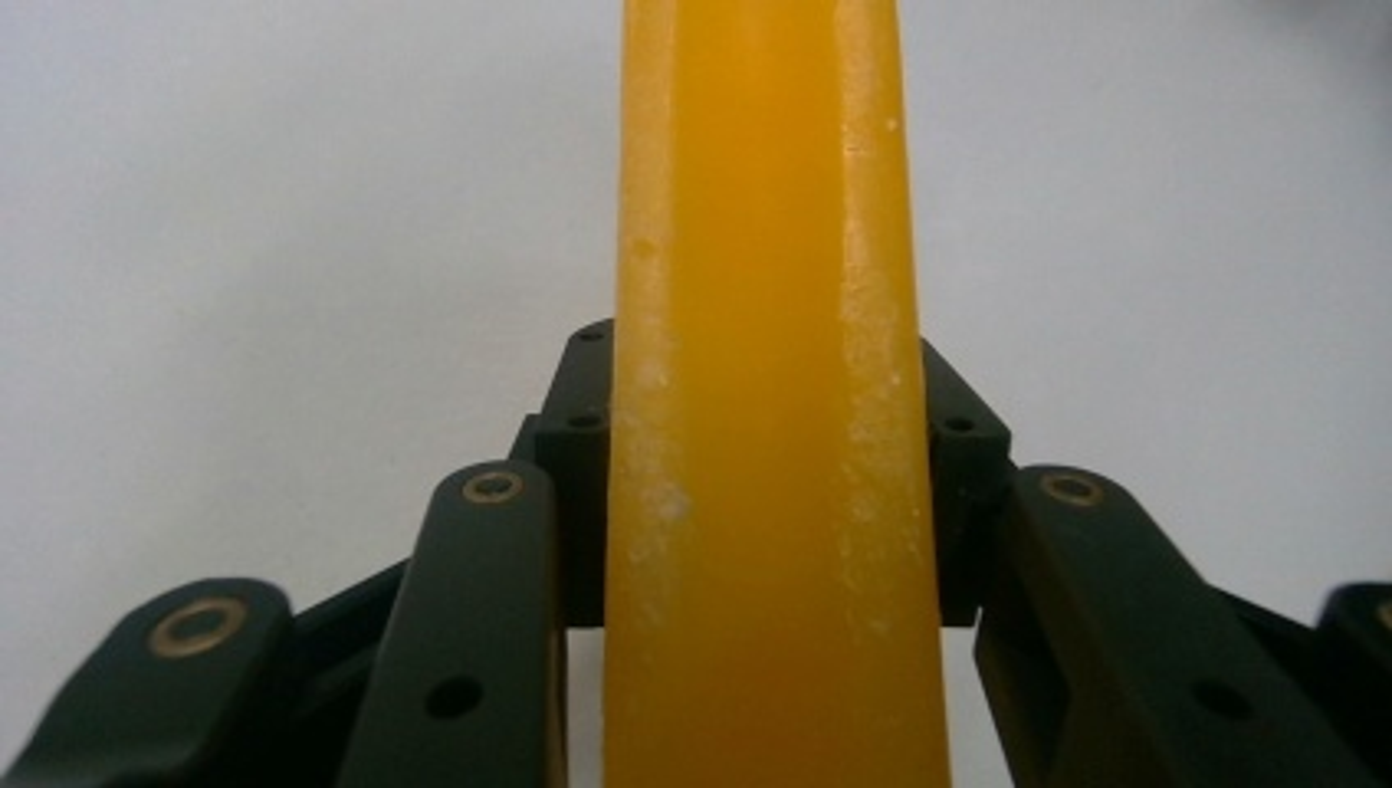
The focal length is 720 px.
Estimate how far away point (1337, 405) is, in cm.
19.6
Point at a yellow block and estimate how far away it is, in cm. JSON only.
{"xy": [769, 615], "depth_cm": 6.9}
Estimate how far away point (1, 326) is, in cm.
14.8
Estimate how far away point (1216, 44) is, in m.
0.223
